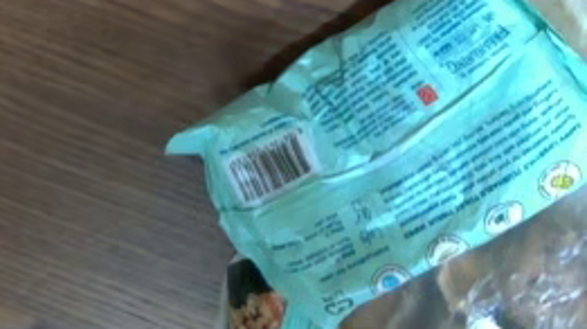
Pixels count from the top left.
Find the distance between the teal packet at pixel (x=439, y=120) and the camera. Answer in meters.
approximately 0.214m

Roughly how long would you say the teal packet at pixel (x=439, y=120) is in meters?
approximately 0.115m

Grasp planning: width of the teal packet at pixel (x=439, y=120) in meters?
approximately 0.074m

